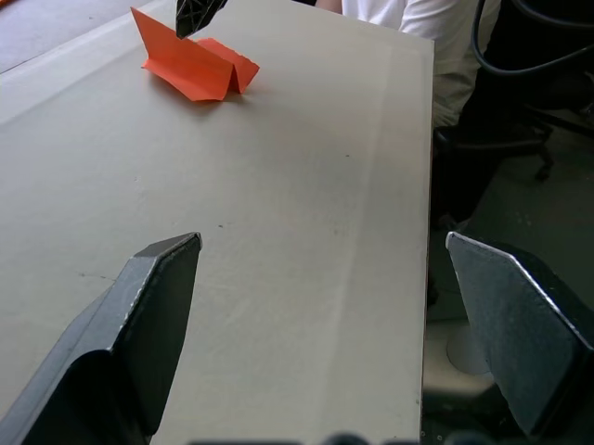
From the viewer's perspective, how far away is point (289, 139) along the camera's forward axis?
1.072 ft

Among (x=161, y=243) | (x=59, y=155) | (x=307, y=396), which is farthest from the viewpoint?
(x=59, y=155)

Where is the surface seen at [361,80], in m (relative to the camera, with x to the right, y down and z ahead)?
(0.077, -0.170, 0.441)

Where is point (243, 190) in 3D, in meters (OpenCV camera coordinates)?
(-0.040, -0.023, 0.275)

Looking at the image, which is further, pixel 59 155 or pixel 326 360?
pixel 59 155

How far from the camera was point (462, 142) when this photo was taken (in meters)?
0.769

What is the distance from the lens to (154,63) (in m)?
0.351

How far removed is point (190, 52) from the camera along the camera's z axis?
0.335 m

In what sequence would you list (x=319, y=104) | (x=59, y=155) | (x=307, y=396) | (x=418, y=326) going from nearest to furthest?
1. (x=307, y=396)
2. (x=418, y=326)
3. (x=59, y=155)
4. (x=319, y=104)

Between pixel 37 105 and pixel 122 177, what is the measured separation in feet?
0.357

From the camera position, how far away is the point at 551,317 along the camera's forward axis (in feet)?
0.207

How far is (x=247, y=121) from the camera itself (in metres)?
0.334

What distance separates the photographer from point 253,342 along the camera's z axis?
19.7 centimetres

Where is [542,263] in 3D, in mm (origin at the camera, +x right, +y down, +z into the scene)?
(50, 9, 74)

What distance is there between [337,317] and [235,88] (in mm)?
244

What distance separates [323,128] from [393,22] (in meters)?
0.465

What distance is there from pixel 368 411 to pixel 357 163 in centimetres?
20.0

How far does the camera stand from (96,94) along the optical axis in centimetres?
32.1

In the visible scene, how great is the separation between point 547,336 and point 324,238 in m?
0.195

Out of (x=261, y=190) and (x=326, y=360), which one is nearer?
(x=326, y=360)

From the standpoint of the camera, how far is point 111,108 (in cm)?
31.4

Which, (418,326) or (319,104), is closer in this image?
(418,326)

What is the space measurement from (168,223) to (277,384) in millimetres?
125
